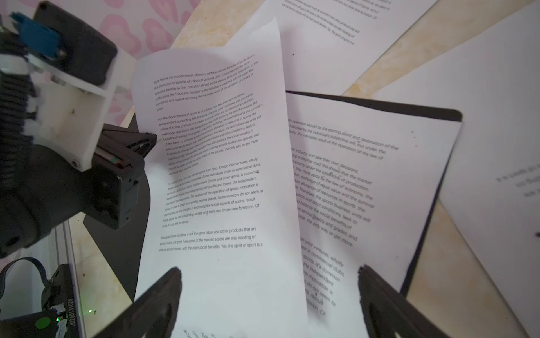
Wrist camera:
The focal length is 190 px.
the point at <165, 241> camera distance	238 millimetres
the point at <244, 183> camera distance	198 millimetres
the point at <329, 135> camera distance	184 millimetres
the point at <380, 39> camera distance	191 millimetres
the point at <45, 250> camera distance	406 millimetres
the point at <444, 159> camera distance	141 millimetres
